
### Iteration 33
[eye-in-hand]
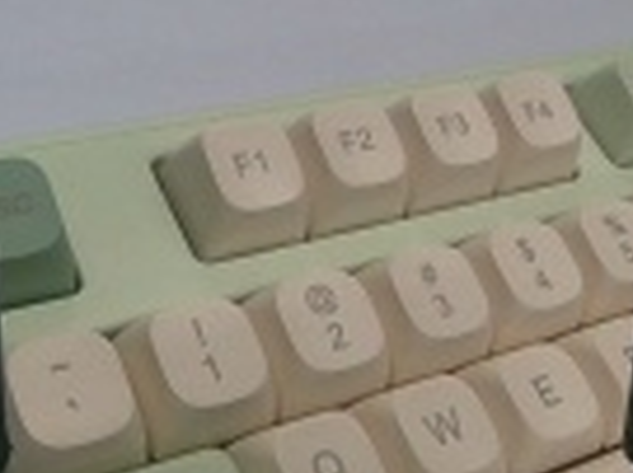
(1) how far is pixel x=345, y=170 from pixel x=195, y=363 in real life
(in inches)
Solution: Around 1.7in.
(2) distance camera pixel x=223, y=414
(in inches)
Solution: 5.0in or so.
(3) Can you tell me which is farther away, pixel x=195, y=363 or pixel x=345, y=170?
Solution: Pixel x=345, y=170 is the farther one.
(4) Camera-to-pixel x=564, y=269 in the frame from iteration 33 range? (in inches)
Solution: The camera is 6.3in from pixel x=564, y=269 in the frame from iteration 33.

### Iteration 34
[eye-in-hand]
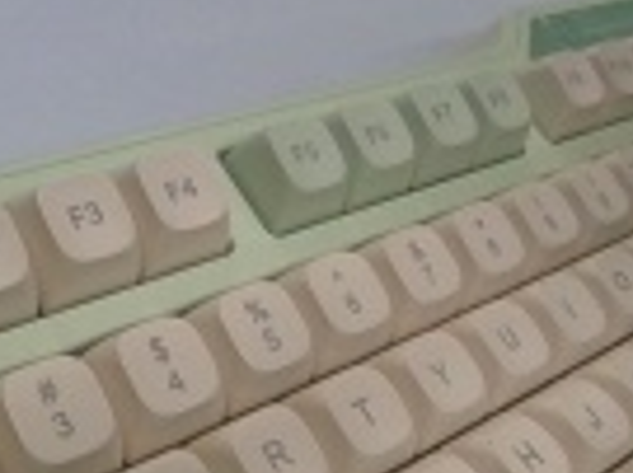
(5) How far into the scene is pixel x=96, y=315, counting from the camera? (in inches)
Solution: Approximately 6.0in.

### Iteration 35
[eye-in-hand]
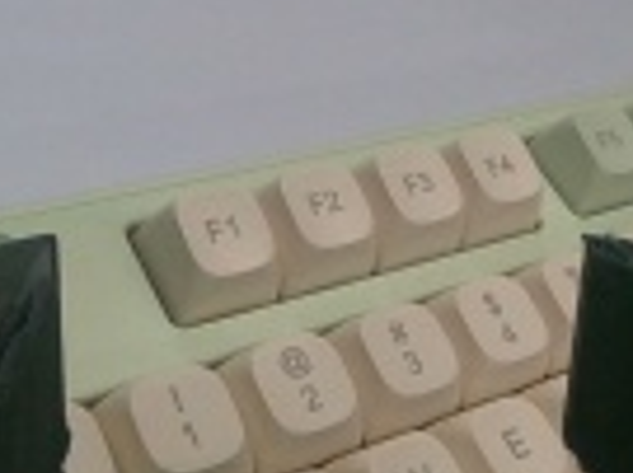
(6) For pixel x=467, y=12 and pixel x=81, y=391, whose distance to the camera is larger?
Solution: Probably pixel x=467, y=12.

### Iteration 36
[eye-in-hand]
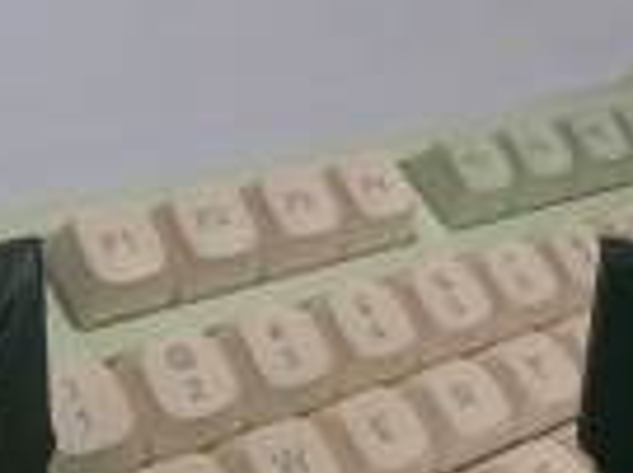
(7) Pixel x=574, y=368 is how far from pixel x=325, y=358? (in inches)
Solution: Straight line: 2.0in.
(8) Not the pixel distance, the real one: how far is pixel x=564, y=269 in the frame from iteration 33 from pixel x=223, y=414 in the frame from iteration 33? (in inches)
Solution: Roughly 2.4in in a straight line.
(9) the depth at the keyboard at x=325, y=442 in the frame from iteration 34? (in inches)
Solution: Around 6.1in.
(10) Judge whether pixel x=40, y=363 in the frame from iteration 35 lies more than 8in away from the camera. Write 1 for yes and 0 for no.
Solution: 0
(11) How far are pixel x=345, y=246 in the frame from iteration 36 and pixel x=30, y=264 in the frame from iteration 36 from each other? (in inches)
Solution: 4.0in or so.
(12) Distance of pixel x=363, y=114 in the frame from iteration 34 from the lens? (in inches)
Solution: Looks like 7.8in.
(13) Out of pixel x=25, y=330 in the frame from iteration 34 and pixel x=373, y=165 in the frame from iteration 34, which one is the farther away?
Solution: It would be pixel x=373, y=165 in the frame from iteration 34.
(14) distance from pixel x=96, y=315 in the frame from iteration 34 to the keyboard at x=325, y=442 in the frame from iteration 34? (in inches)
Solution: 1.6in or so.
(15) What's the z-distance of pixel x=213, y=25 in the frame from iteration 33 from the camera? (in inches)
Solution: I'd say 9.1in.
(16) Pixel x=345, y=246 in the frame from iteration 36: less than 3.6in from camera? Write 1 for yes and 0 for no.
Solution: 0
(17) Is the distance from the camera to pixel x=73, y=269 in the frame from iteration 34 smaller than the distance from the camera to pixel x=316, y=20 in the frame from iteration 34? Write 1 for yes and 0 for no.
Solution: 1
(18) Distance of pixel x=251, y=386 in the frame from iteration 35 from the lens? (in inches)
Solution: Roughly 5.5in from the viewpoint.
